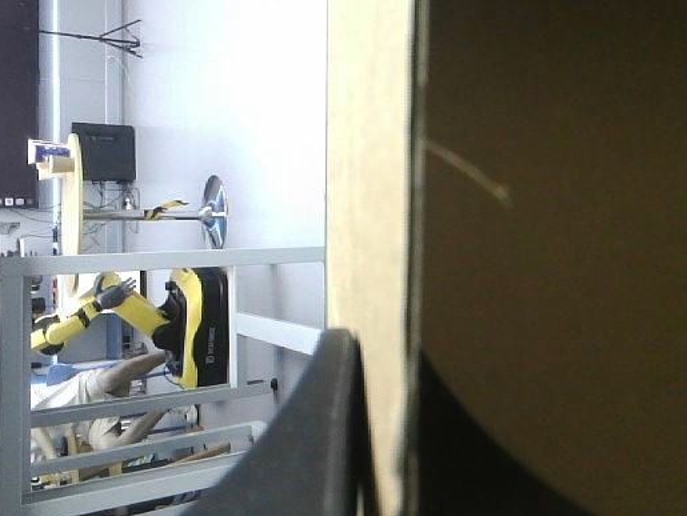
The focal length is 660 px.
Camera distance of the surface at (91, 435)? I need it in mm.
2101 mm

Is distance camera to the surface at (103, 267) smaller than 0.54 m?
no

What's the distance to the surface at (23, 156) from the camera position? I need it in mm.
4103 mm

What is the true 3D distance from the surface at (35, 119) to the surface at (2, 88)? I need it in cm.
25.3 cm

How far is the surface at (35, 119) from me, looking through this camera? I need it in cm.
412.9 cm

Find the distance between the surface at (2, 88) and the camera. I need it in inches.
159.3 in

